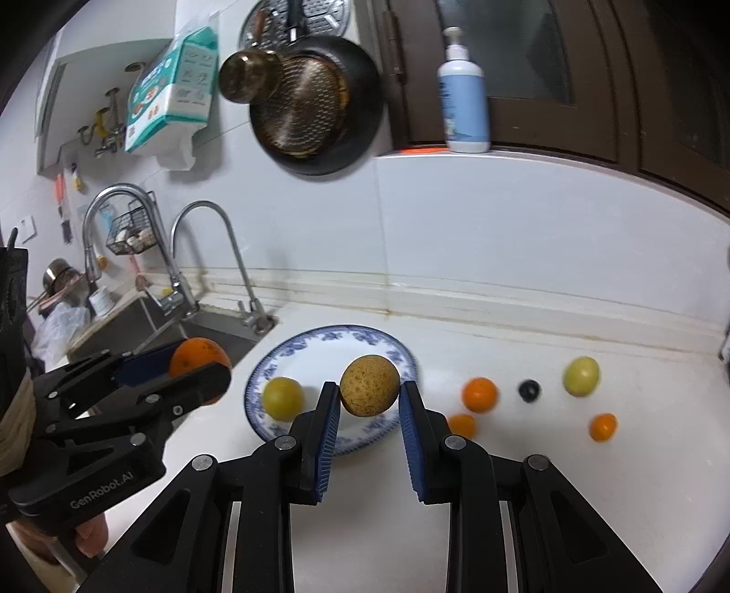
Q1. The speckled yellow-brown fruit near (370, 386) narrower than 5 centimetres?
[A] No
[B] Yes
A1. B

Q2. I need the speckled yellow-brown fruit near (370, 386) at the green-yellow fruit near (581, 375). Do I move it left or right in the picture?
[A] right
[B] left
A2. A

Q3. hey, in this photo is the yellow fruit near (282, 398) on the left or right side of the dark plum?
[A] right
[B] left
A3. B

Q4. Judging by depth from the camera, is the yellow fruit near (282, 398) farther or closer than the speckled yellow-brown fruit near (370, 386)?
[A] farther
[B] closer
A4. A

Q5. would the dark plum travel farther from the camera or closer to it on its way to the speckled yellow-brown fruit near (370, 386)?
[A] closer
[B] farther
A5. A

